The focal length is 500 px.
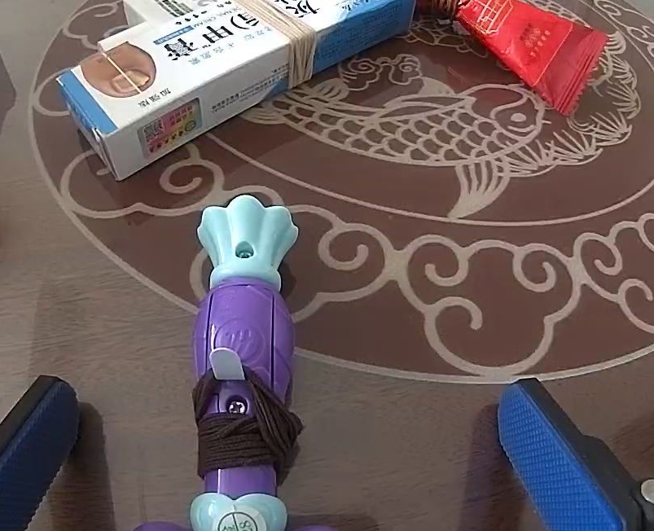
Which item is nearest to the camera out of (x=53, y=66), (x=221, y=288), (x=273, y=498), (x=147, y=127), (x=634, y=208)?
(x=273, y=498)

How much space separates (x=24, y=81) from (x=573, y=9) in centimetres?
29.6

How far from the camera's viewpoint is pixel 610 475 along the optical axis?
0.236 ft

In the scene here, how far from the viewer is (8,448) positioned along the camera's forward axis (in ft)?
0.244

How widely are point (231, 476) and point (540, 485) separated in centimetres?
6.0

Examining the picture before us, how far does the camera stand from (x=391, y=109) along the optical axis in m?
0.176

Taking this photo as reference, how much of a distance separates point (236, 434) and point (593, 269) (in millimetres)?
118

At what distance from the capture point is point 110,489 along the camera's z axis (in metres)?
0.100

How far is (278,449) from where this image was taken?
3.65 inches

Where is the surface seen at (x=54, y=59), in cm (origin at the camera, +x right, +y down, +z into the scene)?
(-12.1, -9.2, 18.7)

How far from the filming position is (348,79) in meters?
0.183

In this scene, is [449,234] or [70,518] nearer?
[70,518]

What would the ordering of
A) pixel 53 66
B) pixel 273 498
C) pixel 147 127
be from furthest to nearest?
1. pixel 53 66
2. pixel 147 127
3. pixel 273 498

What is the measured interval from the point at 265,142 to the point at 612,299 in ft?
0.404

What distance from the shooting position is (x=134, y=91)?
13.9cm

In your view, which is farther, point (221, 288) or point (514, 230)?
point (514, 230)

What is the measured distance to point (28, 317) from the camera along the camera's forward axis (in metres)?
0.121

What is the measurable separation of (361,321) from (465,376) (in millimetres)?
31

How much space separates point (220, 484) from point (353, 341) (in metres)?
0.052

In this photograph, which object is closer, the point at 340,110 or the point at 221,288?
the point at 221,288

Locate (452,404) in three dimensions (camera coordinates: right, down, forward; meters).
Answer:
(0.031, 0.034, 0.118)

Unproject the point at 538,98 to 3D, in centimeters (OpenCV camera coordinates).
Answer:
(8.9, -6.8, 18.8)

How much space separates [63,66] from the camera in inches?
7.25
